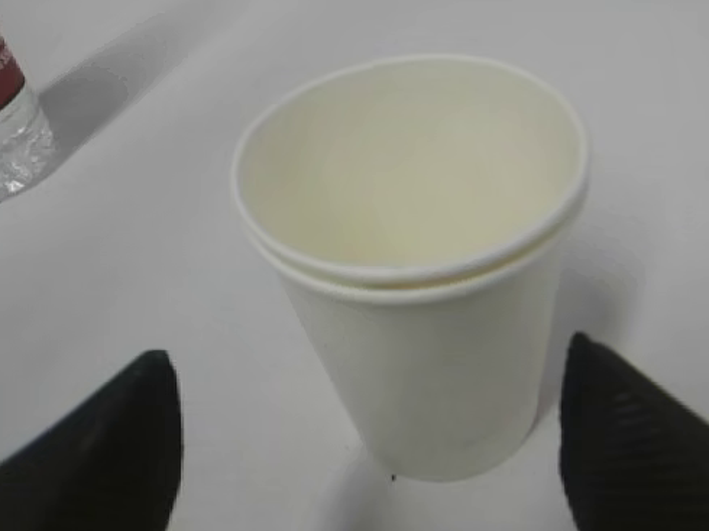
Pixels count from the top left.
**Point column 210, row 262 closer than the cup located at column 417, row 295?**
no

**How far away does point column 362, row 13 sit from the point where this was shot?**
The camera is 39.3 centimetres from point column 362, row 13.

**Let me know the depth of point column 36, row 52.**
43.5 centimetres, roughly.

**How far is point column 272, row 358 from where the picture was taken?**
Around 22.8 centimetres.

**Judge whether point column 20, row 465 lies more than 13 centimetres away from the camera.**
no

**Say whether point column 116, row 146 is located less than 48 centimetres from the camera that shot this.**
yes

